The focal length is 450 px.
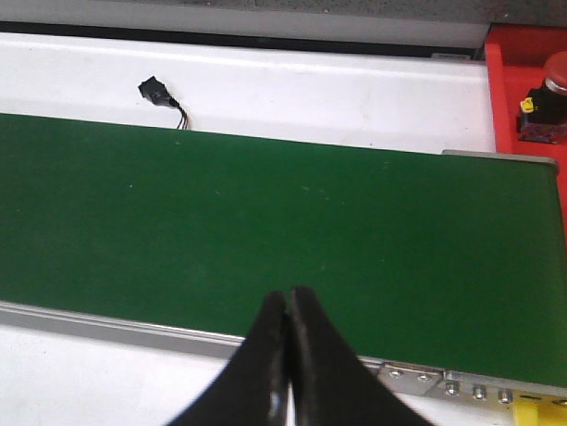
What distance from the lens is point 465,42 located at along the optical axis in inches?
17.38

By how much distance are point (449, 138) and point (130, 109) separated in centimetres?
31.0

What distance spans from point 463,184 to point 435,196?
2.2cm

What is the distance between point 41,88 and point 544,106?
481mm

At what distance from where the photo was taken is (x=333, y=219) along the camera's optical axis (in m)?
0.305

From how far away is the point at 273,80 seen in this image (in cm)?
46.5

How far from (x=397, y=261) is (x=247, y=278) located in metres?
0.096

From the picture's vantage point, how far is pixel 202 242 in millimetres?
305

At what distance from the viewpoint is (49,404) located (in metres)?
0.328

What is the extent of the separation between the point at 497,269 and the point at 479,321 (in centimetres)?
3.7

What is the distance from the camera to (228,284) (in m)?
0.289

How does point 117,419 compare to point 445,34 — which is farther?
point 445,34

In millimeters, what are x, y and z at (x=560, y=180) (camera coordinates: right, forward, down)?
(232, 378, -28)

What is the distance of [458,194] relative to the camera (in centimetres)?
30.6

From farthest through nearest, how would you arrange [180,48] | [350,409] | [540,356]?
[180,48] > [540,356] > [350,409]

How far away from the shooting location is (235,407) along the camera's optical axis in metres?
0.067

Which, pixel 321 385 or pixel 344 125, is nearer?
pixel 321 385

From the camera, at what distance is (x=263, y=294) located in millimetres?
284

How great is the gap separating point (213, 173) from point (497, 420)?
253 millimetres

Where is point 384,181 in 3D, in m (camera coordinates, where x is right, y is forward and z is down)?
(0.071, 0.315, -0.022)

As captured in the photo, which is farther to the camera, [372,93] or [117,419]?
[372,93]

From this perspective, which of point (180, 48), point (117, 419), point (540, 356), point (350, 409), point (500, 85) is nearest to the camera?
point (350, 409)

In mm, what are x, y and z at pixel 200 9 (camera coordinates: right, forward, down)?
(-85, 463, -208)
